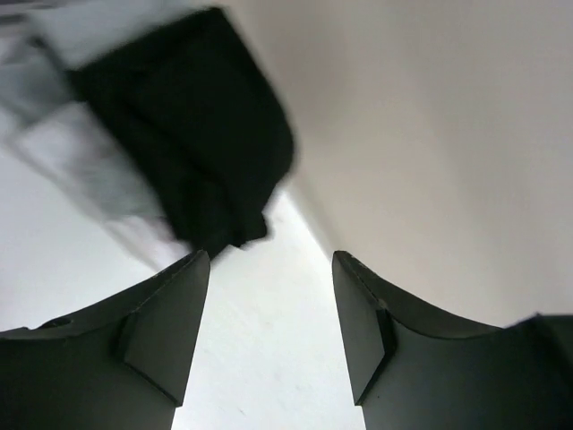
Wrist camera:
Of the surface at (x=301, y=214) and the surface at (x=45, y=329), the one sitting further away is the surface at (x=301, y=214).
Between the surface at (x=320, y=195) and the surface at (x=233, y=113), the one that lies farther from the camera is the surface at (x=320, y=195).
Of the surface at (x=409, y=223) and the surface at (x=99, y=248), the one with the larger depth is the surface at (x=409, y=223).
The camera depth at the surface at (x=326, y=141) is 485 millimeters.
